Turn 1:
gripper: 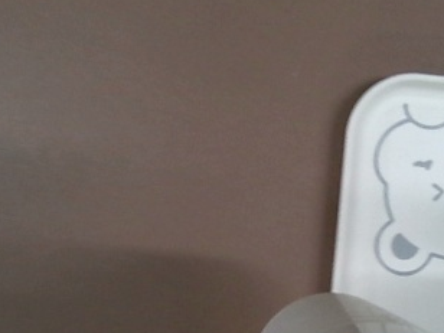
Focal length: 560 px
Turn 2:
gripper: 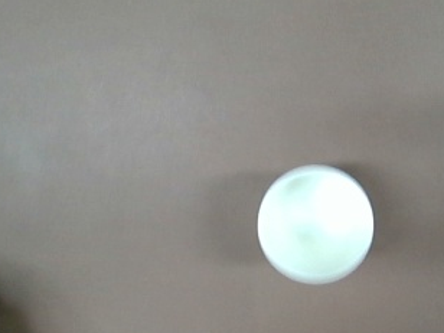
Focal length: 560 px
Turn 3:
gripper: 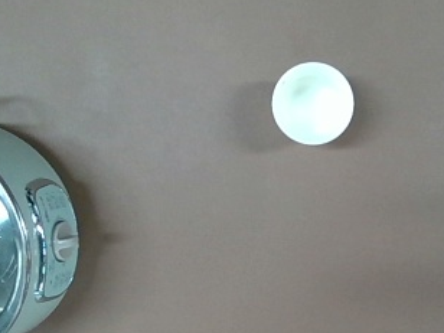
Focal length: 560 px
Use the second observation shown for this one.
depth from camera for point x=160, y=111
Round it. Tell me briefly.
Looks like 46 cm.
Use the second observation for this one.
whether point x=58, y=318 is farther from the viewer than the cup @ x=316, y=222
Yes.
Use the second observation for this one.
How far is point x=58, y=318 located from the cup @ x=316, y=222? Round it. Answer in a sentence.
My estimate is 25 cm.
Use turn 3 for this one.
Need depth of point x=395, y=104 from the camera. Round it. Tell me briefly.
Somewhere near 61 cm.
